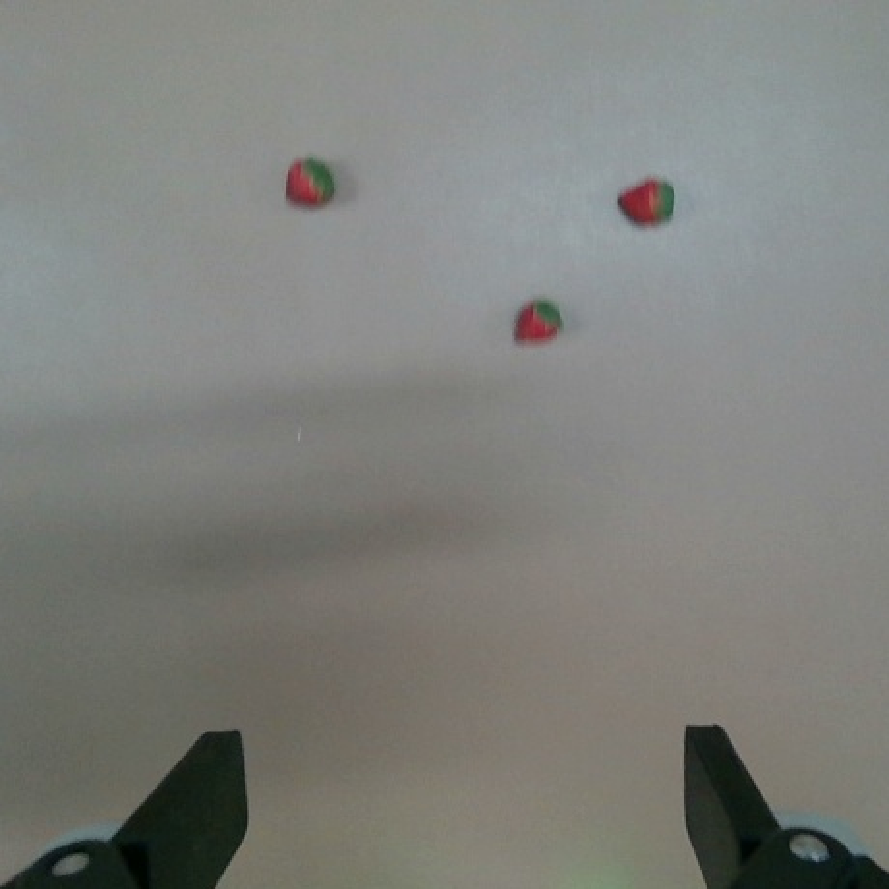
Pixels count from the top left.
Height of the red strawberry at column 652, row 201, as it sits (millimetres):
17
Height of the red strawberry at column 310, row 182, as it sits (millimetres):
21
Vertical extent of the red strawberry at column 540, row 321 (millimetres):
17
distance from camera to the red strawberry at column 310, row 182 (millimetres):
528
